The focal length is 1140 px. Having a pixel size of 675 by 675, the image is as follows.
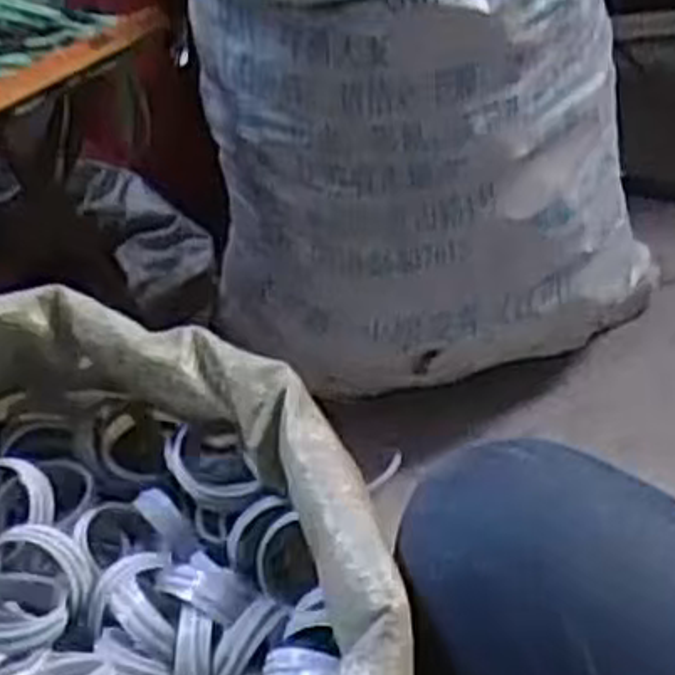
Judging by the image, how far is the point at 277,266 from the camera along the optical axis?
1.113m

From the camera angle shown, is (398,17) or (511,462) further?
(398,17)

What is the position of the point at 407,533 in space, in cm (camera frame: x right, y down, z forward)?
(3.1, 8.6, 51.1)

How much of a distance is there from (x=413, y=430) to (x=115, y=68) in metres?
0.478

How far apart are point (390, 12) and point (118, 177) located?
0.510 meters

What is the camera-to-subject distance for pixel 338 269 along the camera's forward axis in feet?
3.501

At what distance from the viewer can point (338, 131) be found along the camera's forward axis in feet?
3.180

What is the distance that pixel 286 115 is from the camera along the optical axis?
102.3 cm

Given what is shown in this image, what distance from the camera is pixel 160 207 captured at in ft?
4.213

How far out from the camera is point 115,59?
979 millimetres

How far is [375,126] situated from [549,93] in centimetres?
15.9

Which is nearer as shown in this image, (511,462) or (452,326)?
(511,462)

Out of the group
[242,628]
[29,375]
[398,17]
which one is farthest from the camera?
[398,17]

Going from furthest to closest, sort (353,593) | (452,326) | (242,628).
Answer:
(452,326), (242,628), (353,593)

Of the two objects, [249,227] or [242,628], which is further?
[249,227]

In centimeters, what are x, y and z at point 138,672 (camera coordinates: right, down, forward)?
(-9.6, 16.2, 57.2)

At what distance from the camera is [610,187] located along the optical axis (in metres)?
1.126

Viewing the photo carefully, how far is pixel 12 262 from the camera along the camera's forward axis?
4.259 ft

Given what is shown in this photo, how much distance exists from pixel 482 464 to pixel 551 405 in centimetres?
72.2

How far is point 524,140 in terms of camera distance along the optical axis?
99.2 centimetres

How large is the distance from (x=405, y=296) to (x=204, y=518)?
0.466m

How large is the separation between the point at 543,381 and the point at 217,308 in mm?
355

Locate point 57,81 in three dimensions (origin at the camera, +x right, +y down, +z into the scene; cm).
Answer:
(-23.7, -21.7, 97.9)
